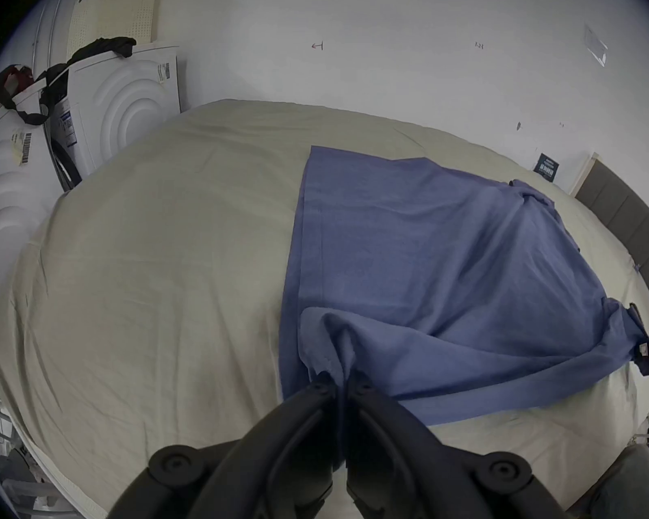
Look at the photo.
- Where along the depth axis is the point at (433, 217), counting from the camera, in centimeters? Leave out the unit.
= 27.4
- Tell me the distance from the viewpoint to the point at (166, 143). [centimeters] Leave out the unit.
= 41.4
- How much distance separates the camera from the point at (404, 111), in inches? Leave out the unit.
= 32.2
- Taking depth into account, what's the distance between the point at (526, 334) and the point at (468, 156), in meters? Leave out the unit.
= 0.613
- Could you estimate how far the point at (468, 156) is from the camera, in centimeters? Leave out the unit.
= 56.6
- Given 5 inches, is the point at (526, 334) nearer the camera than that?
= No.
